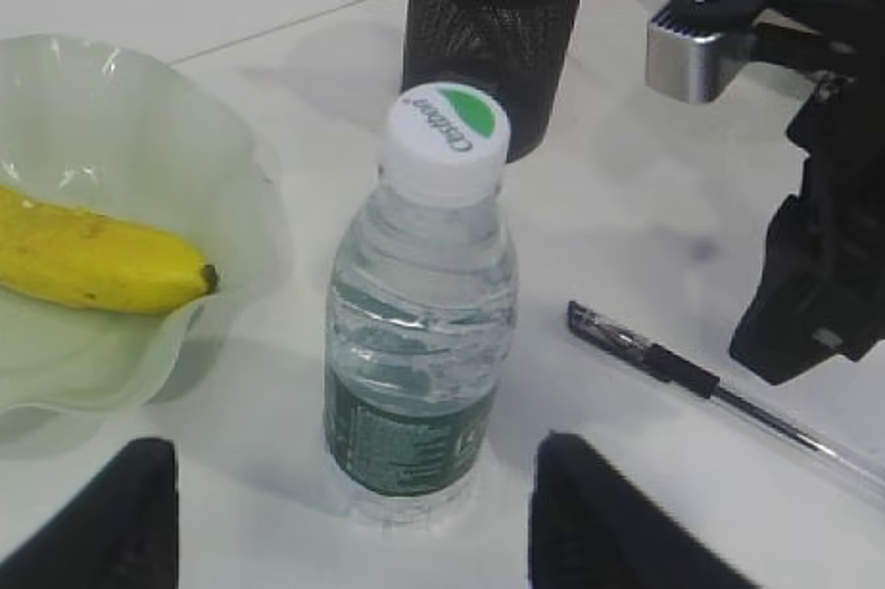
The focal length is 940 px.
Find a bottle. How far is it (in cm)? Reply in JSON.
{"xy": [423, 290], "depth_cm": 26.0}
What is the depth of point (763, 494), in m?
0.37
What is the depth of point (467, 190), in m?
0.24
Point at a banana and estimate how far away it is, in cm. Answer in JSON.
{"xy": [64, 256], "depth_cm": 38.3}
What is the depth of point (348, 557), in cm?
34.5
